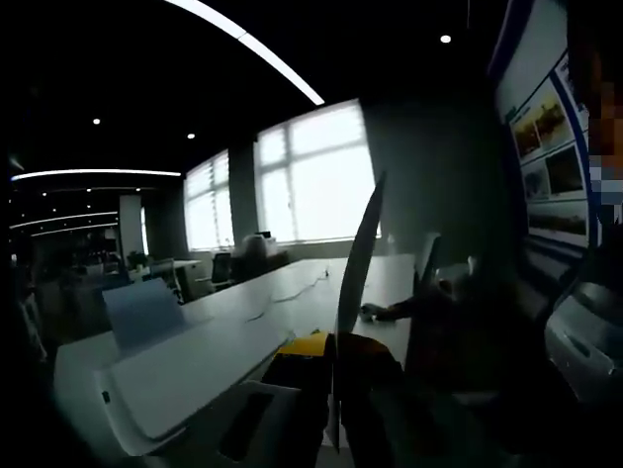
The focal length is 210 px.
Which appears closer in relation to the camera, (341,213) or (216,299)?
(216,299)

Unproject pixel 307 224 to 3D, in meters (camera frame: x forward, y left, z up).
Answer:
(2.788, 0.059, 0.131)

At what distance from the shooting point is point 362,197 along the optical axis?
238.3cm

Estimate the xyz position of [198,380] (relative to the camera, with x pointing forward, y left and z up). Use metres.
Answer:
(0.233, 0.183, -0.226)

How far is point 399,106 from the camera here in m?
1.980

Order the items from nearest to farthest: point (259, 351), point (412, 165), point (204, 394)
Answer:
1. point (204, 394)
2. point (259, 351)
3. point (412, 165)

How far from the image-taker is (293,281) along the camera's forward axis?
140.2 centimetres

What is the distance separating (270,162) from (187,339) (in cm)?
296.2

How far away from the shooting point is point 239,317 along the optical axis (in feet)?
2.797

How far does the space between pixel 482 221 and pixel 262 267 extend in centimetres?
267.6

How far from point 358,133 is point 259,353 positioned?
8.327 feet

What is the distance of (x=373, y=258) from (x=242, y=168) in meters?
2.557

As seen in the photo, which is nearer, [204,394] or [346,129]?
[204,394]

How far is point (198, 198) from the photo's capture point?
4084 millimetres

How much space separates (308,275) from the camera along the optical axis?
1.515 m

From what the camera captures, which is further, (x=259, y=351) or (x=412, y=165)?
(x=412, y=165)

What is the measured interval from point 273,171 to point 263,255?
1.248 meters

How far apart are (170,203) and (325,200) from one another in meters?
4.672

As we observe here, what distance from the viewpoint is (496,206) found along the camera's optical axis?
62.12 inches

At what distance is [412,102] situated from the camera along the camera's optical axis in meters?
1.889

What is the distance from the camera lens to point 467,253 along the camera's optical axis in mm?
1806

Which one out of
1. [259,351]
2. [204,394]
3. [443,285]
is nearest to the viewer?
[204,394]

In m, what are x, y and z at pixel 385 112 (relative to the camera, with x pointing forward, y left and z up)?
(2.074, -0.846, 1.447)
